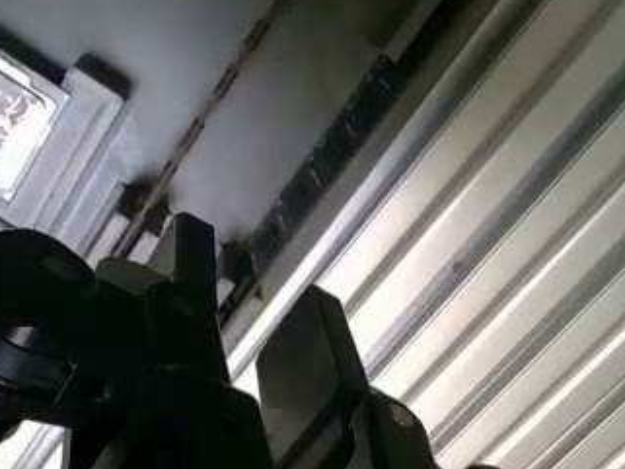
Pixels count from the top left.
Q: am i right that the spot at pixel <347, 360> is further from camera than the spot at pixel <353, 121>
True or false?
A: false
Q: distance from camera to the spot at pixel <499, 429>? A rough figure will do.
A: roughly 29 centimetres
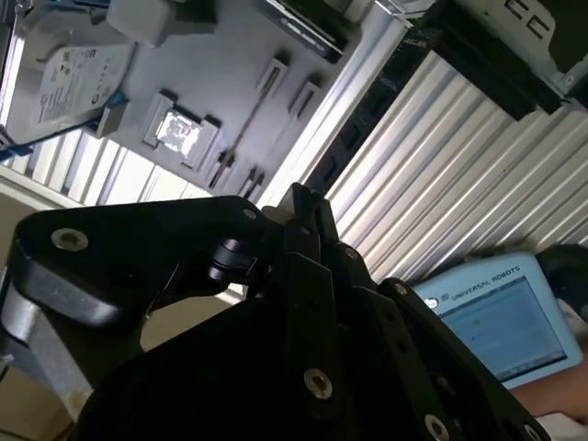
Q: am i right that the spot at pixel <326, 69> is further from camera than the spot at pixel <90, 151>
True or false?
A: false
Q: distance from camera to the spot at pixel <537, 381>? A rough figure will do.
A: roughly 53 centimetres
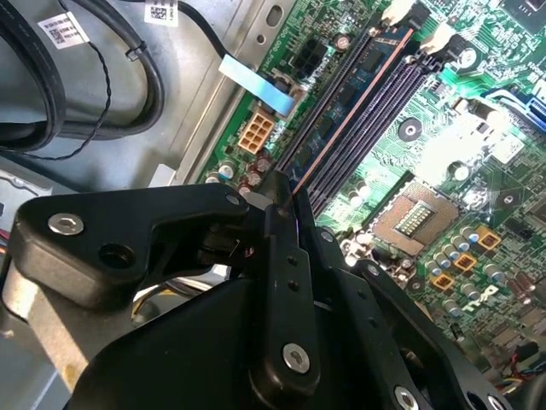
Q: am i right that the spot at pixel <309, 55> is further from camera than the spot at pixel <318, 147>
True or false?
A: false
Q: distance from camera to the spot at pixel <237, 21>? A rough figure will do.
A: roughly 16 centimetres
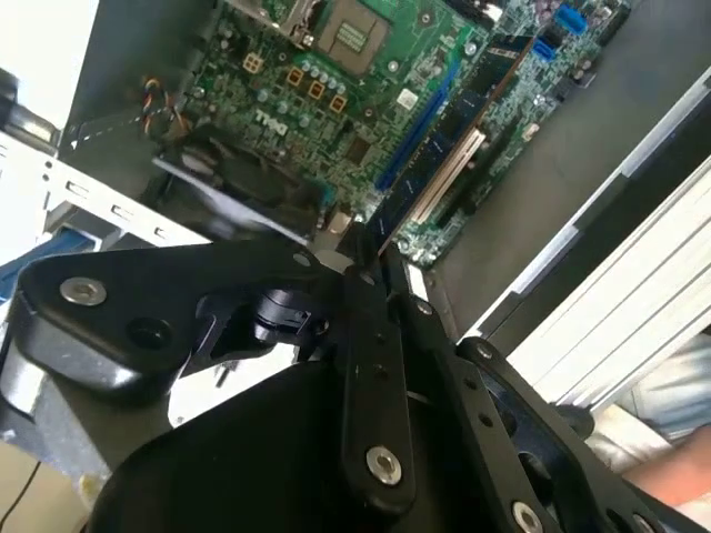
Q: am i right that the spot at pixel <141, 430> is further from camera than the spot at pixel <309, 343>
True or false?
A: false
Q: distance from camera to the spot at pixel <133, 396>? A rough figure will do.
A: roughly 7 centimetres
